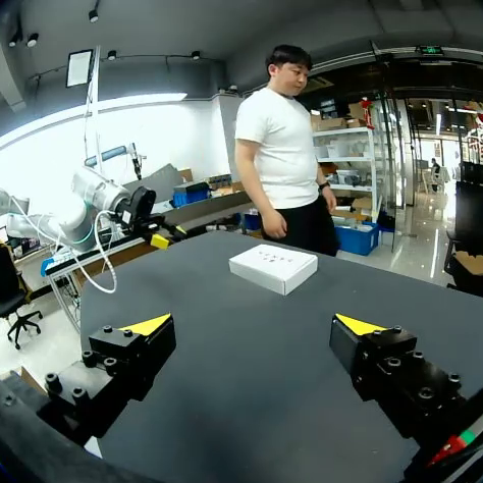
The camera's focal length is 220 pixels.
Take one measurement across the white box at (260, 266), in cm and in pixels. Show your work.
Actual size ≈ 22.1 cm
Opposite edges: (229, 259), (308, 277)
Size in pixels = √((308 − 229)² + (277 − 259)²) = 81 px
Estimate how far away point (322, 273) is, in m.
0.53
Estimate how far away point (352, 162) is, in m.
2.66
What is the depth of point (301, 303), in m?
0.43
